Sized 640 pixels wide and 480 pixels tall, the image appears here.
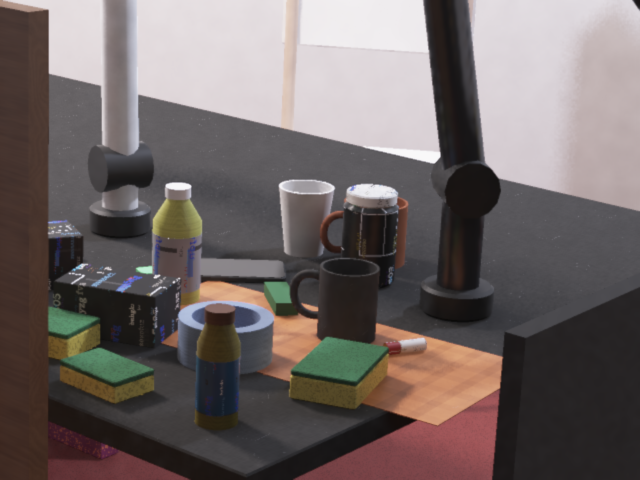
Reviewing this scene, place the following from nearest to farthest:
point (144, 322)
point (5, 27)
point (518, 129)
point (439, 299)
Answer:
point (5, 27)
point (144, 322)
point (439, 299)
point (518, 129)

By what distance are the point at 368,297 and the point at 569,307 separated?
1.705ft

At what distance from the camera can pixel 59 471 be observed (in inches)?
123.39

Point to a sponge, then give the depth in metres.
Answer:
(107, 375), 1.722 metres

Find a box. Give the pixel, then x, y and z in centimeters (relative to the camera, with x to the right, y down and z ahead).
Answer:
[122,302], at (-22.0, 7.0, 186.7)

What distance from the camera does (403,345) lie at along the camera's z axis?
1885 millimetres

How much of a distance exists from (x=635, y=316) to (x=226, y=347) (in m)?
0.407

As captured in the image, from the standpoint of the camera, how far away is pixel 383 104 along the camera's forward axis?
16.171 ft

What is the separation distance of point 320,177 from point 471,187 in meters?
0.692

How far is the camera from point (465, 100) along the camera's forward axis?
194.3 centimetres

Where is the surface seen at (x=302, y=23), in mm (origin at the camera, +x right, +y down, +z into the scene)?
(-38, -476, 3689)

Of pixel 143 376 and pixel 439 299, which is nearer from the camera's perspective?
pixel 143 376

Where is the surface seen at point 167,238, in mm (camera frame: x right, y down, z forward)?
(-181, -2, 1990)

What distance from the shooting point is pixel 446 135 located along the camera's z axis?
6.433 ft

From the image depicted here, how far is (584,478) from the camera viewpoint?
4.792 ft

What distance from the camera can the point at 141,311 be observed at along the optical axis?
1862 mm

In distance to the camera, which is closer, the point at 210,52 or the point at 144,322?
the point at 144,322

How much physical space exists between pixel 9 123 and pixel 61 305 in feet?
2.162

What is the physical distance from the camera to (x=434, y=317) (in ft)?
6.611
